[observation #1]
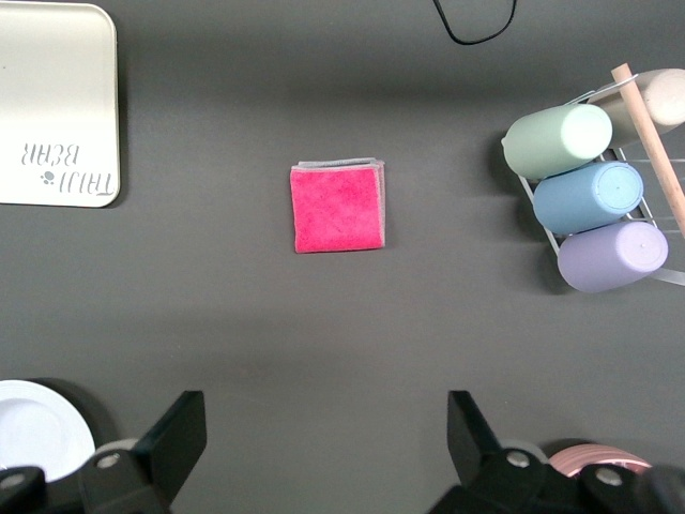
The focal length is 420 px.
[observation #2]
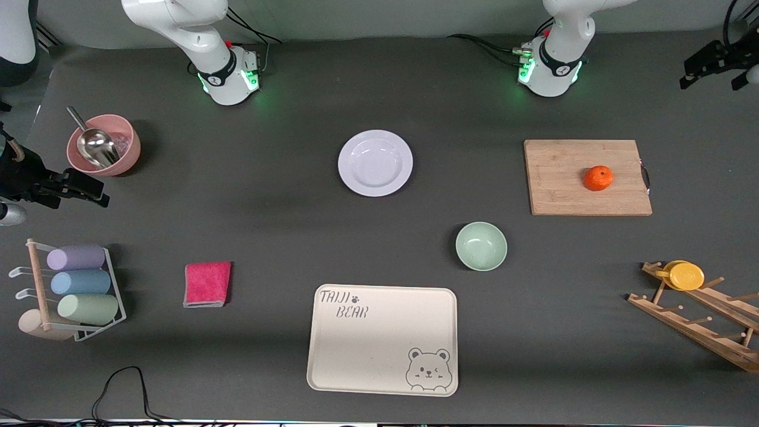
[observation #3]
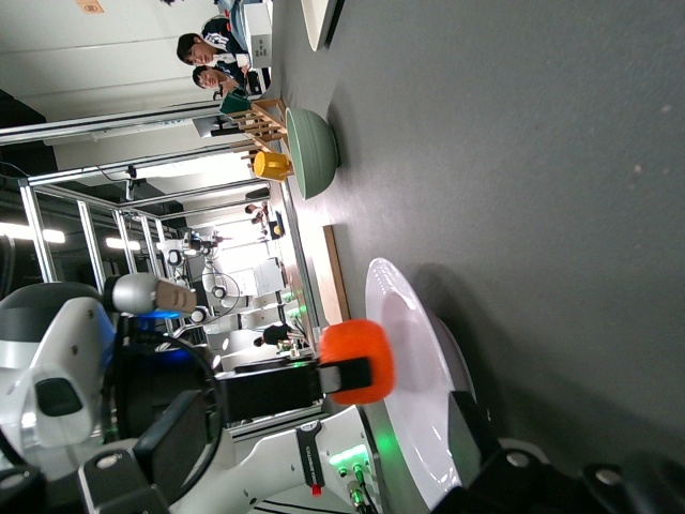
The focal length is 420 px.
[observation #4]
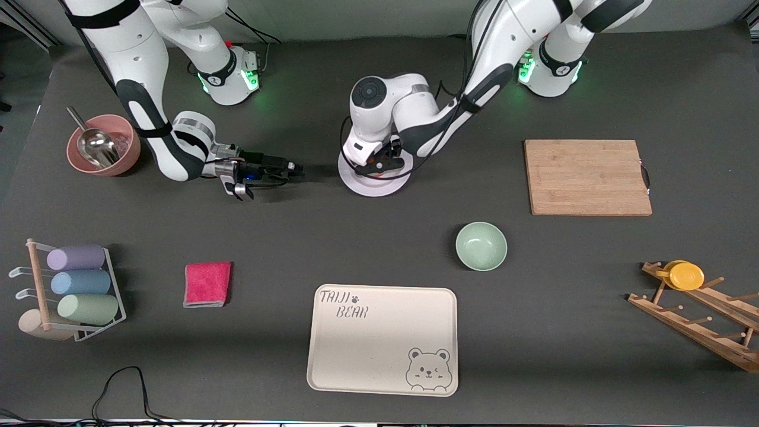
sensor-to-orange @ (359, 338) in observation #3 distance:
29.4 centimetres.
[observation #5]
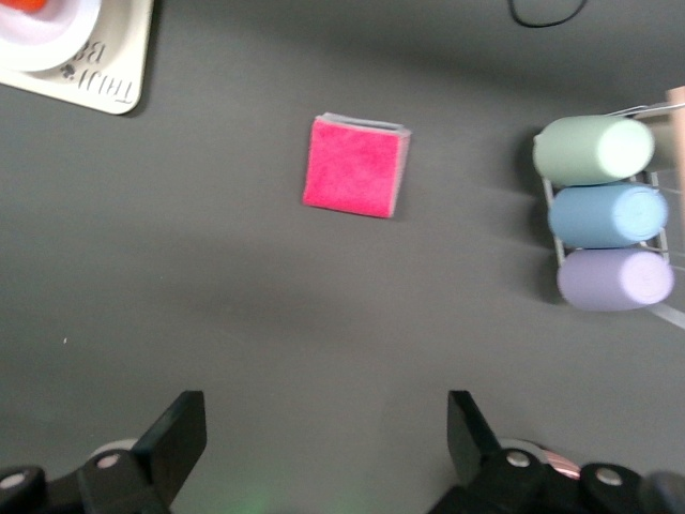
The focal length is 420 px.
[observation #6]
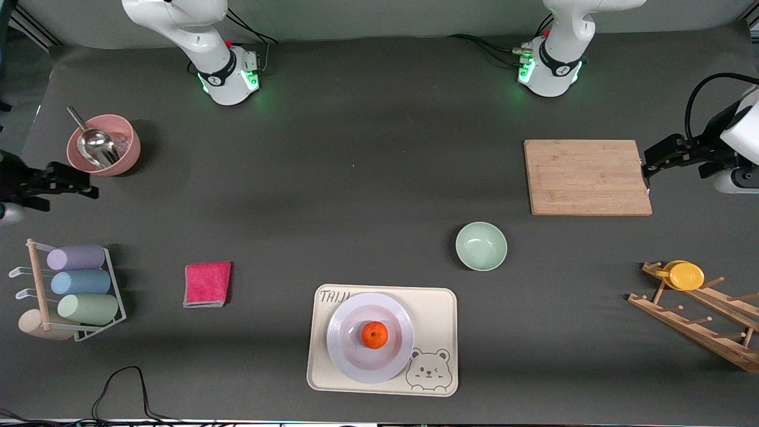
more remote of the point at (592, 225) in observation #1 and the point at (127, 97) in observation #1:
The point at (127, 97) in observation #1.
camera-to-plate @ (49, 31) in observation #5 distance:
55.4 centimetres.
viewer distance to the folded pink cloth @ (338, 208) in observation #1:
55.5 centimetres.
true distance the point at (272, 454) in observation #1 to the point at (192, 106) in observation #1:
51.5 centimetres.
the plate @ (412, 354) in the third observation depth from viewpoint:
38.9 centimetres.
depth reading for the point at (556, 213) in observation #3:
17.7 centimetres.
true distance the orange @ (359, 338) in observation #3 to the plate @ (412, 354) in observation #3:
11.4 centimetres.
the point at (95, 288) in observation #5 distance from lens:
62.9 centimetres.
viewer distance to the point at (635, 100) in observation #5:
50.8 centimetres.
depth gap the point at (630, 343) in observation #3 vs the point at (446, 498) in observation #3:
6.7 centimetres.
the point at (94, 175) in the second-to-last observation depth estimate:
59.2 centimetres.
